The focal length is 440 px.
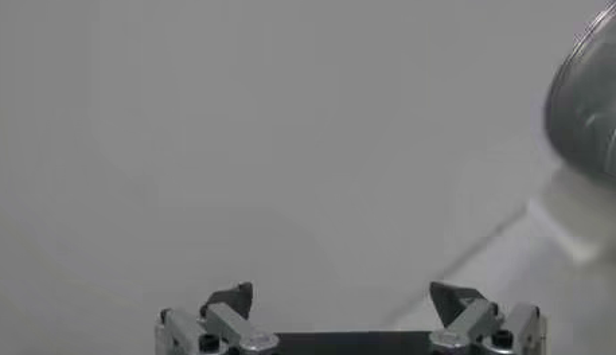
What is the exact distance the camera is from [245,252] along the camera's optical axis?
65.8 cm

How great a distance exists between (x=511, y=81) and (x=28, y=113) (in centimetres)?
64.8

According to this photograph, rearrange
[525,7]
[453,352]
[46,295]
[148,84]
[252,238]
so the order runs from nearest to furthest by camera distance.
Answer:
[453,352]
[525,7]
[148,84]
[252,238]
[46,295]

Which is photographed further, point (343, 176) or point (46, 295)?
point (46, 295)

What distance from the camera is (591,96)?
1.106ft

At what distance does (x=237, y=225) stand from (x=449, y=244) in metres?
0.31

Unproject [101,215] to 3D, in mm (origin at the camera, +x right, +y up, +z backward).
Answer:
(-305, -57, -657)

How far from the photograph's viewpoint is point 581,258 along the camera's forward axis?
0.25 meters

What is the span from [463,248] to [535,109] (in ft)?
0.71

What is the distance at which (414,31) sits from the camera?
54.7cm

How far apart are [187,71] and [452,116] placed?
35.1 centimetres

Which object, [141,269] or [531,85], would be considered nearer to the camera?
[531,85]

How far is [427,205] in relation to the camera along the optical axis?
618mm

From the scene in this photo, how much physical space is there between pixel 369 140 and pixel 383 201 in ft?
0.29

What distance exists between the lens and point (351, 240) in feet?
2.10

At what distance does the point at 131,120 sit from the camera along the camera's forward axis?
0.61 m

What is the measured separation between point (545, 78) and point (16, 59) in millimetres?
689

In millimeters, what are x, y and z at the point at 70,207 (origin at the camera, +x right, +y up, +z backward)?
(-350, -45, -657)

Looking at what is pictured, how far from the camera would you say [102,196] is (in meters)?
0.65

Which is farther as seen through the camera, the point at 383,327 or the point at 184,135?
the point at 383,327

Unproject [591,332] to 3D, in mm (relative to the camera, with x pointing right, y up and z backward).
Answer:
(278, -152, -419)

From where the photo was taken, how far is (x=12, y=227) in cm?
67.6

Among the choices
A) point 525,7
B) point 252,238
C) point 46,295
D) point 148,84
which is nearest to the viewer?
point 525,7
